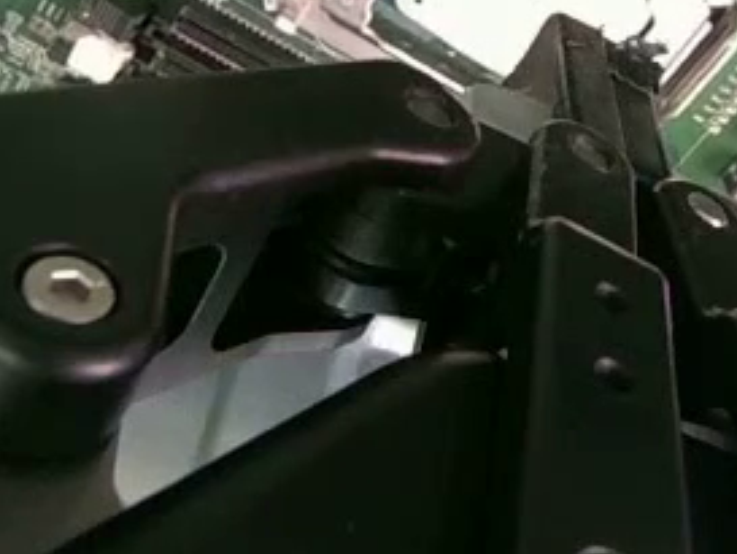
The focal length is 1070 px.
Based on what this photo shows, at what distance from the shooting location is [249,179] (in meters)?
0.093

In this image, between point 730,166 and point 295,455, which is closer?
point 295,455

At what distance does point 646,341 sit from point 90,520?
0.148 ft

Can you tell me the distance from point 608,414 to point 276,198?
0.035m

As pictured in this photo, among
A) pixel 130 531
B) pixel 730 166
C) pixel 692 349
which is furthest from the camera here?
pixel 730 166

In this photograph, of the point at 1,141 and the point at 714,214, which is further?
the point at 714,214

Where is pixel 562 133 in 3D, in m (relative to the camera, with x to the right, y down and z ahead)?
(0.022, -0.016, 0.121)

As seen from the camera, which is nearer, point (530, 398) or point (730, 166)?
point (530, 398)

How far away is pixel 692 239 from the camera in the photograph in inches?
4.53

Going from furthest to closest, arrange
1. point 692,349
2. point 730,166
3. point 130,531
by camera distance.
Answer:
point 730,166
point 692,349
point 130,531

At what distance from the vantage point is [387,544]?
73mm

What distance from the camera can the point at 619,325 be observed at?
9.0cm

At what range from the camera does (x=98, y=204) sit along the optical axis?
0.271 ft

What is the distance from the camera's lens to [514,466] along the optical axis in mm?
74

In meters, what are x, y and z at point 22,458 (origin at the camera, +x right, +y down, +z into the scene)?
(-0.023, 0.012, 0.076)

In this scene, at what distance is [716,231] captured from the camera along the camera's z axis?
0.118 meters

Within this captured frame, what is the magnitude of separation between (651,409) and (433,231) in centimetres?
3.5

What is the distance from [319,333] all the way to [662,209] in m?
0.041

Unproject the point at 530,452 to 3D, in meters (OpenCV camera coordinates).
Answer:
(0.011, 0.012, 0.074)

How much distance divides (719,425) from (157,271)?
0.167ft

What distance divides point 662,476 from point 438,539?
0.017 m

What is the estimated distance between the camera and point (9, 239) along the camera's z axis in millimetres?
77

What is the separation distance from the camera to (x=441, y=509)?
76mm
